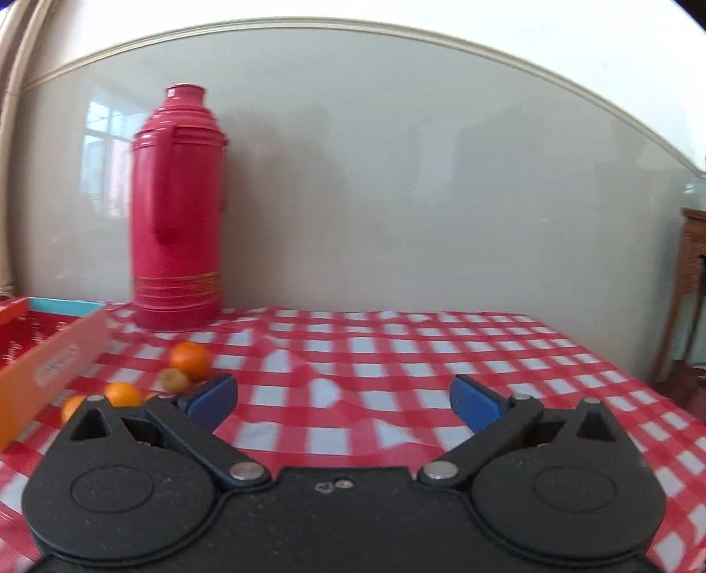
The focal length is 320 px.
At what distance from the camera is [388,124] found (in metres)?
0.50

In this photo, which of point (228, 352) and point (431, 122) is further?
point (431, 122)

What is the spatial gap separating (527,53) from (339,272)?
62.6cm

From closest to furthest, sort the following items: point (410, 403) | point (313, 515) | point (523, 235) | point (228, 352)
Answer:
point (313, 515), point (410, 403), point (228, 352), point (523, 235)

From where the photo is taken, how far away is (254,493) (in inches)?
1.98

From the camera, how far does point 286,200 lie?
51.7 centimetres

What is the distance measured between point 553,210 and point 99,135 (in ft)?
3.02

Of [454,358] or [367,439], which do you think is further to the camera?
[454,358]

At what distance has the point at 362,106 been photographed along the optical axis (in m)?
0.49

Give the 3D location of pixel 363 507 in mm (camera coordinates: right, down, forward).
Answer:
(3, 35, 48)

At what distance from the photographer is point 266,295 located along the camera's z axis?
21.72 inches

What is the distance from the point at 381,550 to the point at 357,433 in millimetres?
210

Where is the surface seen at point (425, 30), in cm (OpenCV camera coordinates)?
(15.0, -50.3, 44.5)

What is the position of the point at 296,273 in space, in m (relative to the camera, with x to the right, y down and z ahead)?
(-0.082, -0.044, 0.547)

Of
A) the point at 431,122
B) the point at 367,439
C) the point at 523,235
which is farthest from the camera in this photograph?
the point at 523,235

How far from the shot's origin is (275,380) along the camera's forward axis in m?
0.32

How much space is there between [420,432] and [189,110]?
18.22 inches

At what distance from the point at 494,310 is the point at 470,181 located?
249 millimetres

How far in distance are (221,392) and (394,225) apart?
18.67 inches

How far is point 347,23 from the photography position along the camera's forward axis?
17.17 inches

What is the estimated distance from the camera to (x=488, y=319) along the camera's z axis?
21.23 inches

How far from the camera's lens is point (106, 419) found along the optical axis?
0.07m
